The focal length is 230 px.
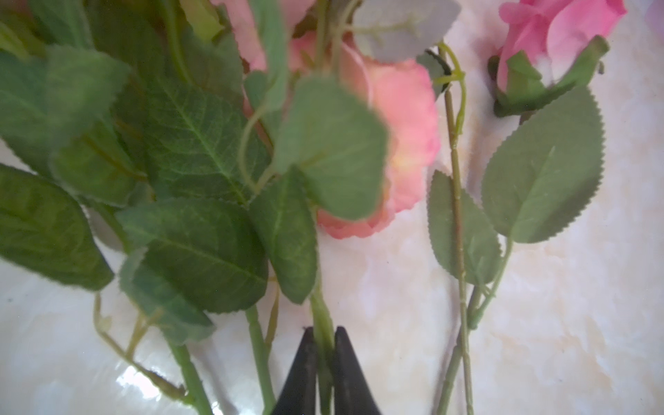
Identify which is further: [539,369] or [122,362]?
[539,369]

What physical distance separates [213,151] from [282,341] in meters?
0.083

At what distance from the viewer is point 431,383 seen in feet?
0.405

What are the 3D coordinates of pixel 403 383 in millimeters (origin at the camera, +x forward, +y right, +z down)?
(120, 41, 85)

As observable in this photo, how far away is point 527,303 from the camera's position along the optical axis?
142mm

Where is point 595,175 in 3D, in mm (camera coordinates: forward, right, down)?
(103, 120, -13)

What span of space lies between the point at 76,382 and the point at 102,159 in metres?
0.085

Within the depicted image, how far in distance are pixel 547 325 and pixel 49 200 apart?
0.241 meters

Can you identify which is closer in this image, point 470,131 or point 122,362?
point 122,362

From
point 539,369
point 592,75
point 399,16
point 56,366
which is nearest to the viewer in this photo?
point 399,16

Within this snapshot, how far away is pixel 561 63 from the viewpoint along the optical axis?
4.29 inches

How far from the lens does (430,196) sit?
126mm

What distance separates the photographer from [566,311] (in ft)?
0.490

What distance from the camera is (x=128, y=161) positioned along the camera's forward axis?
2.91 inches

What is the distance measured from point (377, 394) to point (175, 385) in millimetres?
92

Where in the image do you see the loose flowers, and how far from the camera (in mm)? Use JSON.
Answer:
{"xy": [405, 144], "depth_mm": 70}

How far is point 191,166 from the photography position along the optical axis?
0.248ft

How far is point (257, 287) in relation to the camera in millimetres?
80
